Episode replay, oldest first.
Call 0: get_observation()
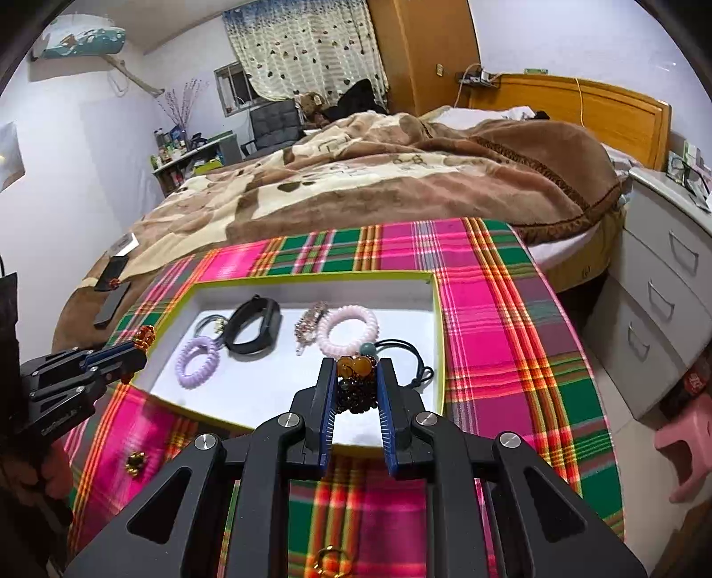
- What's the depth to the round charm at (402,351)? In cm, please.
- 21.4 cm
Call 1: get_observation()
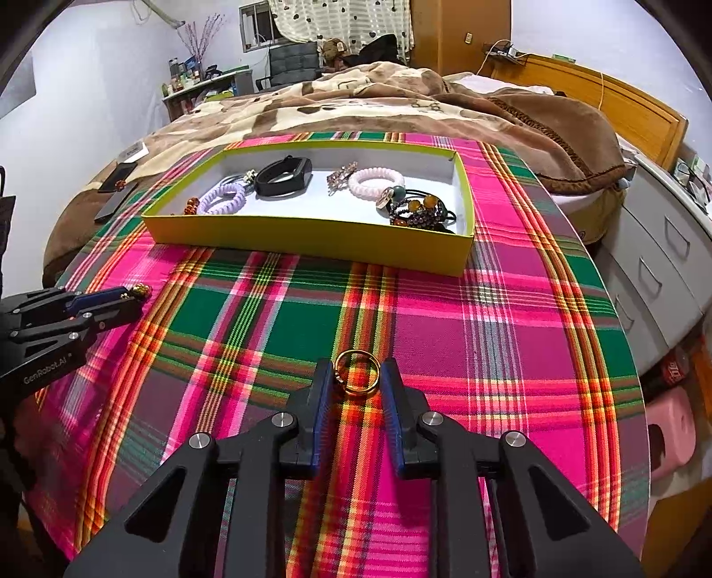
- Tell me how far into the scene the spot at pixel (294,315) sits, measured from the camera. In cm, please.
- 15.6 cm
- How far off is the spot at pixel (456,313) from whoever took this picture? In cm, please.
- 15.1 cm
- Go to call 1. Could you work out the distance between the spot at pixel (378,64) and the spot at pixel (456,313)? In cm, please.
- 152.2 cm
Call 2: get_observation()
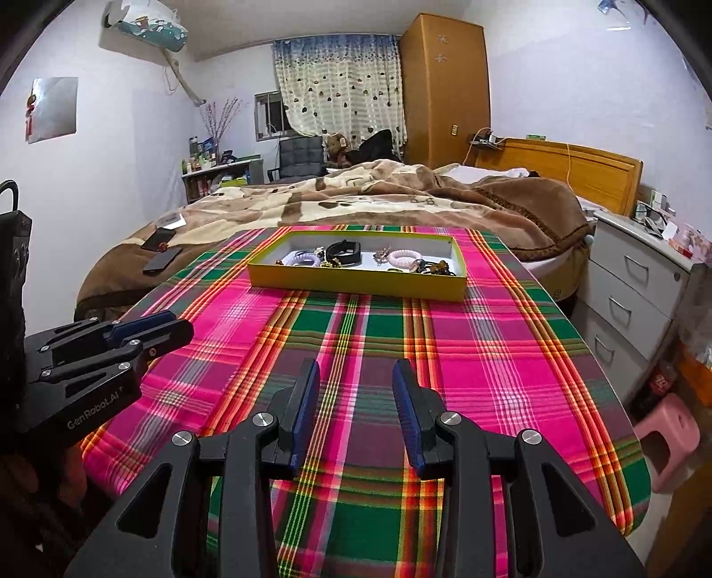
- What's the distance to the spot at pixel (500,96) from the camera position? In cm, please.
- 146.6 cm
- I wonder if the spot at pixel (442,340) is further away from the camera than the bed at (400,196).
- no
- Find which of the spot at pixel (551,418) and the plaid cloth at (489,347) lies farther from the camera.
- the plaid cloth at (489,347)
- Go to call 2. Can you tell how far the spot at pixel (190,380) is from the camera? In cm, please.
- 21.1 cm
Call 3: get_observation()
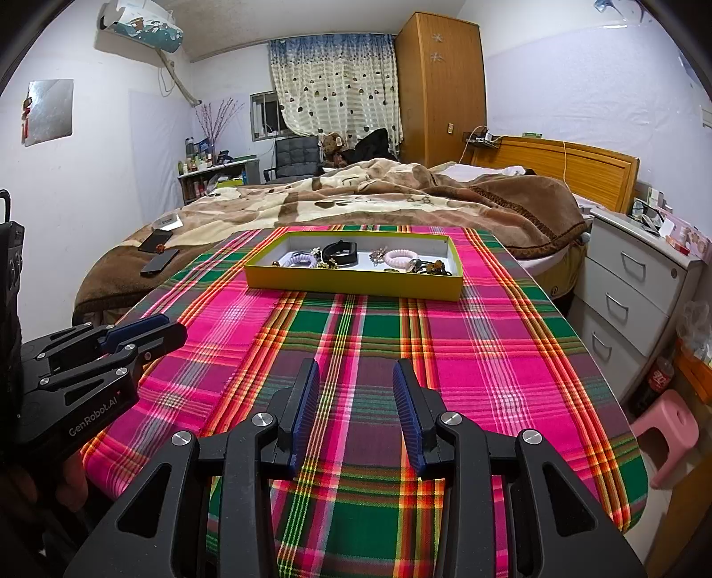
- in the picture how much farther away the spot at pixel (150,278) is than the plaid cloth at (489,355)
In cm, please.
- 34.3 cm
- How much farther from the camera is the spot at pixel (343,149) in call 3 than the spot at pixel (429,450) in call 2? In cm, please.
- 232.8 cm
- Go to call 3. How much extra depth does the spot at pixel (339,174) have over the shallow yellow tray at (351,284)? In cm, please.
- 116.9 cm
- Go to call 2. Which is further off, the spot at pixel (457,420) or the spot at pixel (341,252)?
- the spot at pixel (341,252)
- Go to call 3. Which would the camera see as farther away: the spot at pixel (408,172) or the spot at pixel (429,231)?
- the spot at pixel (408,172)
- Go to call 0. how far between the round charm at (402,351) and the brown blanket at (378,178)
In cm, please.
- 60.3 cm
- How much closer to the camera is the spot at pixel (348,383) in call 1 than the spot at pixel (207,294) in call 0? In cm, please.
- 17.3 cm
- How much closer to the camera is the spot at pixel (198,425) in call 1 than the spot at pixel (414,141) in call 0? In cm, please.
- 91.3 cm
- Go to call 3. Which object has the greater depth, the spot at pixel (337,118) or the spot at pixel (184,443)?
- the spot at pixel (337,118)
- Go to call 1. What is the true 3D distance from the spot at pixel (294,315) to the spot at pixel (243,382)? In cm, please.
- 4.9 cm
